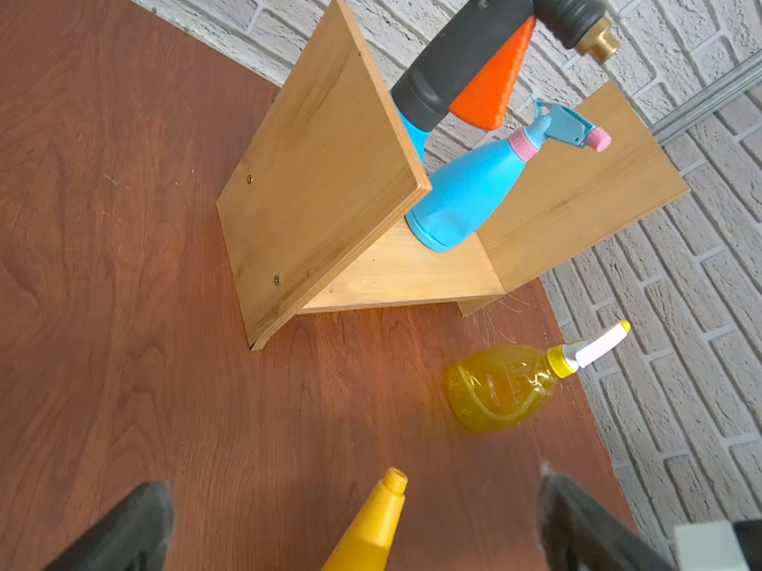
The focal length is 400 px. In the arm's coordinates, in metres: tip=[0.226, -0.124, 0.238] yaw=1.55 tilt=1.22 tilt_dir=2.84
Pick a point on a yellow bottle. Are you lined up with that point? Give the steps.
Yellow bottle: at (501, 383)
Going straight down, the gripper lands at: (132, 554)
Offset right in the picture: about 0.325 m
Offset up in the picture: about 0.158 m
Picture right, in the arm's axes = (cos(yaw), sin(yaw)) = (cos(1.55), sin(1.55)) = (0.021, 1.000)
Picture up, in the arm's axes = (-sin(yaw), cos(yaw)) = (-1.000, 0.021)
Move = offset right * picture right + offset up * picture up = 0.325 * (0.021, 1.000) + 0.158 * (-1.000, 0.021) = (-0.151, 0.328) m
Goal = tip + move = (0.226, -0.124) + (-0.151, 0.328) = (0.075, 0.204) m
Length of the move = sqrt((-0.151)^2 + 0.328^2) = 0.361 m
Lined up (within 0.02 m)? 0.361 >= 0.02, so no
